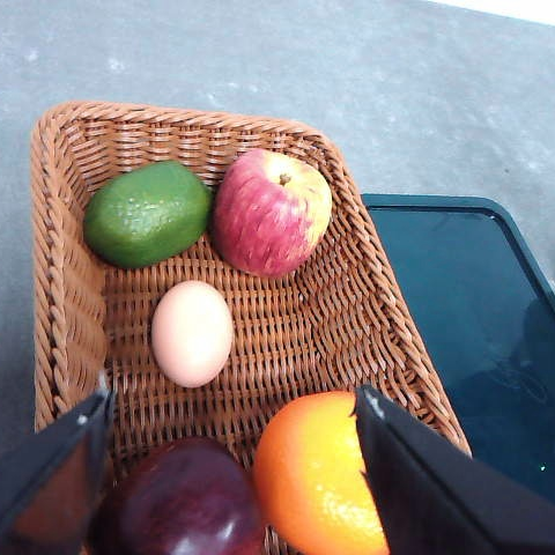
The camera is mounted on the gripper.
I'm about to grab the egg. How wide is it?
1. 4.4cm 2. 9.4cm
1.

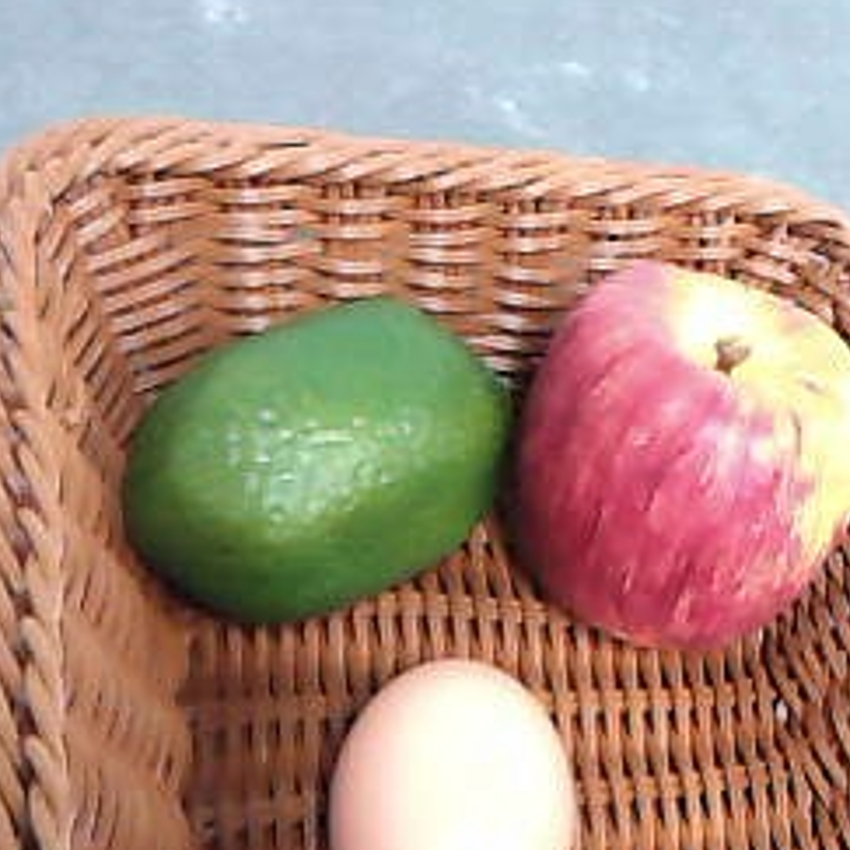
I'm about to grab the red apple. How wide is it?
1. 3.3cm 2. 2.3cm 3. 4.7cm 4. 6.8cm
4.

